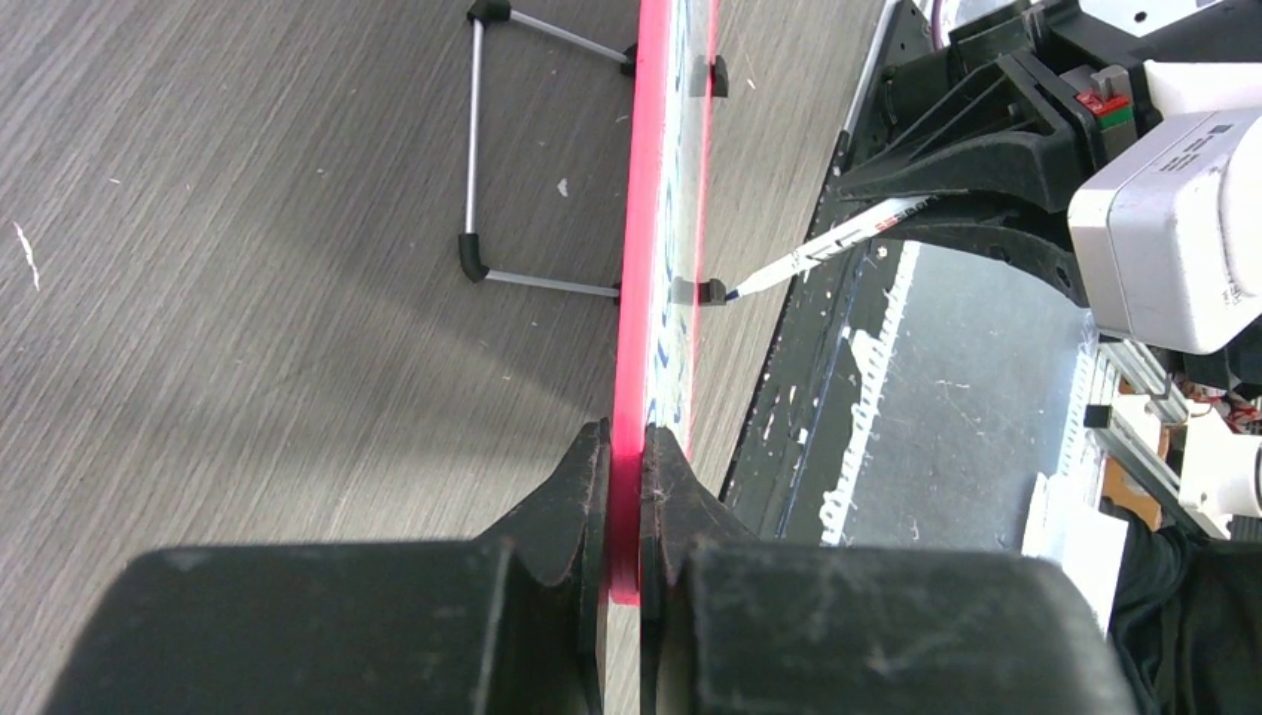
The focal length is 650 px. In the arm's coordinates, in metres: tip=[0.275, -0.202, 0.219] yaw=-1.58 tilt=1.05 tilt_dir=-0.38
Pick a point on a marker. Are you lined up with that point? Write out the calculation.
Marker: at (887, 215)
Spot straight below the gripper: (403, 421)
Error right in the picture: about 0.142 m
Error up in the picture: about 0.083 m
Picture right, in the arm's axes = (cos(yaw), sin(yaw)) = (cos(-1.58), sin(-1.58)) = (-0.009, -1.000)
Picture up, in the arm's axes = (-sin(yaw), cos(yaw)) = (1.000, -0.009)
Move = error right * picture right + error up * picture up = 0.142 * (-0.009, -1.000) + 0.083 * (1.000, -0.009) = (0.082, -0.143) m
Goal = tip + move = (0.275, -0.202) + (0.082, -0.143) = (0.357, -0.345) m
Distance to move = sqrt(0.082^2 + (-0.143)^2) = 0.165 m
Lined up (within 0.02 m)? 0.165 >= 0.02, so no
